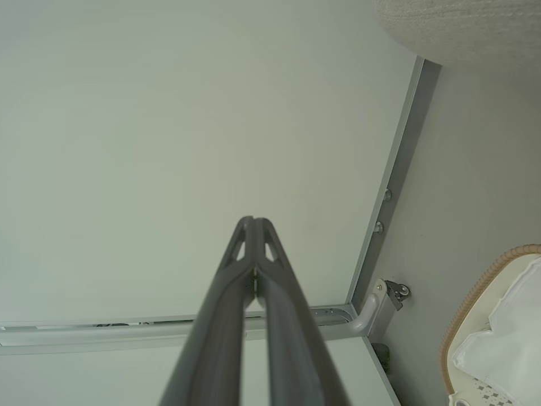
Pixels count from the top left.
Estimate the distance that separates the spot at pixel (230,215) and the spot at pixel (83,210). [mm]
330

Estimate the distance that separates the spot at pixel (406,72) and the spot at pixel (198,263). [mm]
648

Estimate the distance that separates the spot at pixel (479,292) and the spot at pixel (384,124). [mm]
393

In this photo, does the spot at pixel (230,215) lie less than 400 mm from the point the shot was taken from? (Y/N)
N

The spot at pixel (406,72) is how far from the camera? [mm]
591

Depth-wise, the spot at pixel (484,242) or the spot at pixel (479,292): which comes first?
spot at pixel (479,292)

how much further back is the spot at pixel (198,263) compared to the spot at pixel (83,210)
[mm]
136

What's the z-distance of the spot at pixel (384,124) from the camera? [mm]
636

